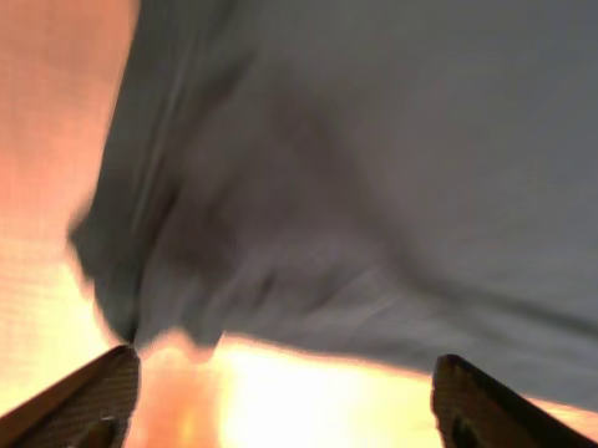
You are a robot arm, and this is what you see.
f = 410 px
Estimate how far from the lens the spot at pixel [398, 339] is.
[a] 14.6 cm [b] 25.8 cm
b
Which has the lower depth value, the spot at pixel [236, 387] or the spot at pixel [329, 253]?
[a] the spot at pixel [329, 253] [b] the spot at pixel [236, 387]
a
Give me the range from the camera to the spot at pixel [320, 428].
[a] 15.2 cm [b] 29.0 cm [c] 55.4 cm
b
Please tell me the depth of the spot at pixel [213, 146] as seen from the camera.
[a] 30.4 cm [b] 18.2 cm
b
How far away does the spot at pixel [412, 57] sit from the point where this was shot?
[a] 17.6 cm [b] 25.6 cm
a
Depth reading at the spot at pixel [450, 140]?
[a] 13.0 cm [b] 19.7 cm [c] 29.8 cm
b
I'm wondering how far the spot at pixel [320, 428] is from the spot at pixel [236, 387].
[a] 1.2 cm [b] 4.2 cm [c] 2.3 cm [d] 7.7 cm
d
